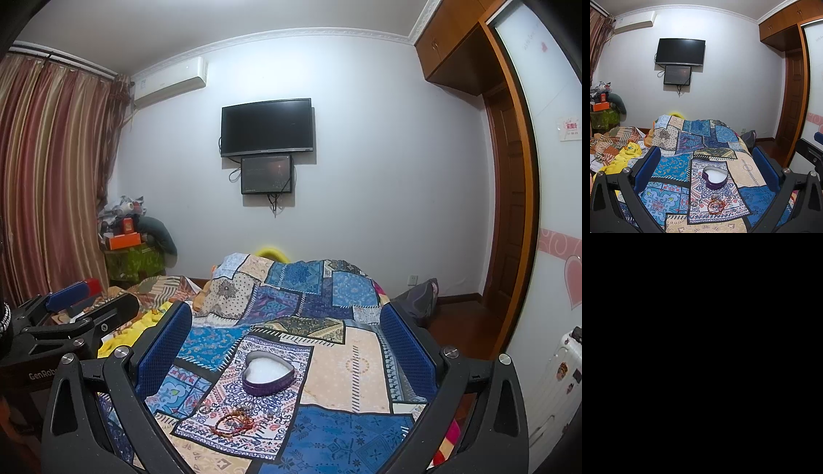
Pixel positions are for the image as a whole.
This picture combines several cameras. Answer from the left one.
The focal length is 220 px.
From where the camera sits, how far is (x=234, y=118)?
1598mm

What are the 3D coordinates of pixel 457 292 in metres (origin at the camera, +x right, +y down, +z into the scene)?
(1.687, 0.490, 1.653)

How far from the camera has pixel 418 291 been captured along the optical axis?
1.487m

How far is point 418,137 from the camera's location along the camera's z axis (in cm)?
146.3

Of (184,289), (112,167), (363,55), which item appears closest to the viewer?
(184,289)

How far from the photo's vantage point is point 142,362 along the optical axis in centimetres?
6.3

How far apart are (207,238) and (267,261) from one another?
3.135ft

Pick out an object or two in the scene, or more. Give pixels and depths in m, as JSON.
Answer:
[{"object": "dark bag", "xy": [419, 299], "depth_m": 1.408}, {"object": "purple heart-shaped tin", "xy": [268, 376], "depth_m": 0.371}, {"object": "patchwork bedspread", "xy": [349, 368], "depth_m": 0.417}]

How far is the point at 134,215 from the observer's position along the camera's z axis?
1585mm

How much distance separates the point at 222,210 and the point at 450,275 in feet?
6.947

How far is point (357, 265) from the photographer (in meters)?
1.751

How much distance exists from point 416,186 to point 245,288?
59.58 inches

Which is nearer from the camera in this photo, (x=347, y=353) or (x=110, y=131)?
(x=347, y=353)

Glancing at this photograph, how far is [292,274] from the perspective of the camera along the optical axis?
3.473ft

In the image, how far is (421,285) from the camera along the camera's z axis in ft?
5.118

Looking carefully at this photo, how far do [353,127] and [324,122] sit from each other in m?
0.229

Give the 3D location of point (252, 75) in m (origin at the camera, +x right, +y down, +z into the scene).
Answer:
(-0.269, -1.449, 1.570)

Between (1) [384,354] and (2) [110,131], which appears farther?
(2) [110,131]
